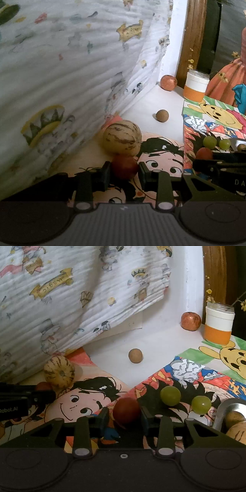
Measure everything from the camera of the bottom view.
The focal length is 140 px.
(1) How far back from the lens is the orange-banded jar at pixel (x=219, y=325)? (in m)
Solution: approx. 0.283 m
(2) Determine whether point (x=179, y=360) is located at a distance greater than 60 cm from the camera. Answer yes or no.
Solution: no
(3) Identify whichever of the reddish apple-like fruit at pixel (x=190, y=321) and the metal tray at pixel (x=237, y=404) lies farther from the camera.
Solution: the reddish apple-like fruit
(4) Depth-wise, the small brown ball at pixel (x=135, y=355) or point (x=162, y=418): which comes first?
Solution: point (x=162, y=418)
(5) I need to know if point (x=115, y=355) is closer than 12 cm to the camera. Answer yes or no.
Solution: no
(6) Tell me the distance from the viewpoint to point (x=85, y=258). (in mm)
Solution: approx. 173 mm
